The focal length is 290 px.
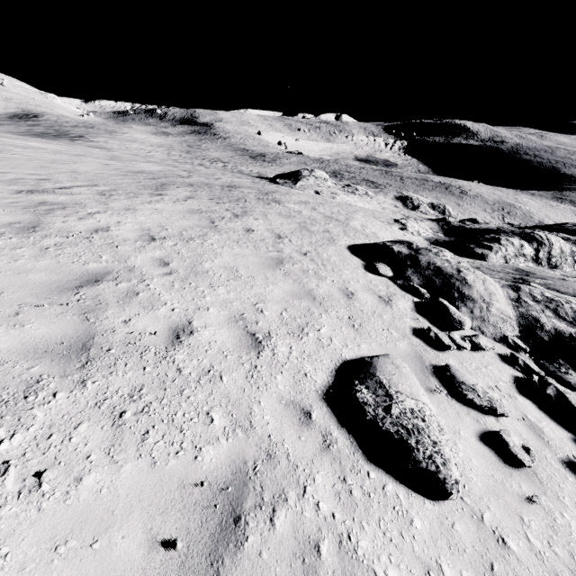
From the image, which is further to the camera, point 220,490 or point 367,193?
point 367,193

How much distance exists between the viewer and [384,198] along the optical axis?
112ft

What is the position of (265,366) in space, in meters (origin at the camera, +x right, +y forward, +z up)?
(-0.32, 4.07, -1.11)

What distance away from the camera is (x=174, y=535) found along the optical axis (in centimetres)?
223

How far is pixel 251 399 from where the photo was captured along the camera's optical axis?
3537 millimetres

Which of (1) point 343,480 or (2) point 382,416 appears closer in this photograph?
(1) point 343,480

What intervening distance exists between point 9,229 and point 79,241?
1.22m

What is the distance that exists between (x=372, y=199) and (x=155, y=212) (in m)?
28.9

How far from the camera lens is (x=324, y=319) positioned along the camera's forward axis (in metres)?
5.64

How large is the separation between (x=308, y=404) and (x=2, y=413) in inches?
122

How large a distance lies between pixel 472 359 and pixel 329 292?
11.2ft

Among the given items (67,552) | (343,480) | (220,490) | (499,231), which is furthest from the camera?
(499,231)

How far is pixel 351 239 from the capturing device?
40.4 feet

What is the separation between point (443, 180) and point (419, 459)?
64.2 metres

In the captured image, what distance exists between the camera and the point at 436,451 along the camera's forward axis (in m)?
3.34

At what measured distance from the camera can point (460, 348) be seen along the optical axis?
21.4 ft

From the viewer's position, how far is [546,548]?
122 inches

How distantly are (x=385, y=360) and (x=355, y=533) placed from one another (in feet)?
8.10

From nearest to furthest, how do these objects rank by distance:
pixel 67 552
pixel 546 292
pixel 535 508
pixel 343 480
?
pixel 67 552
pixel 343 480
pixel 535 508
pixel 546 292

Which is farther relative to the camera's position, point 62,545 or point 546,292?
point 546,292

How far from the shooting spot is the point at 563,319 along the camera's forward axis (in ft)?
28.2

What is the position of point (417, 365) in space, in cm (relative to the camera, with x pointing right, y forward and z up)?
(237, 529, -143)

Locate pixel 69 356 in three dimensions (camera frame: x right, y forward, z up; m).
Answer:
(-2.52, 3.32, -0.79)
